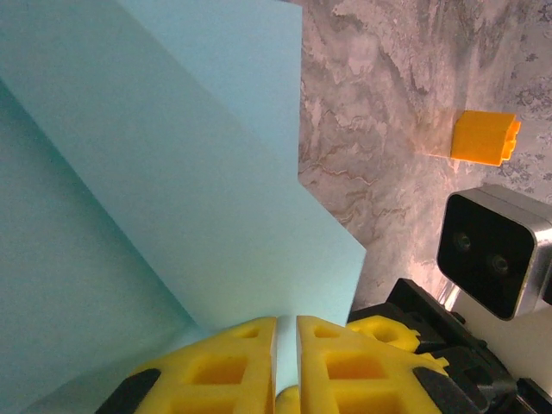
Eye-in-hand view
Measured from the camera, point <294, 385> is 12.0 cm away.
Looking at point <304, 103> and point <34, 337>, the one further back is point <304, 103>.
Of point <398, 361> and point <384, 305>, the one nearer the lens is point <398, 361>.
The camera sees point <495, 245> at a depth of 12.7 cm.
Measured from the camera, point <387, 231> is 21.2 cm away.
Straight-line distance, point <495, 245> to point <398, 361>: 8.7 cm.
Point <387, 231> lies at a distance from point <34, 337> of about 18.8 cm.
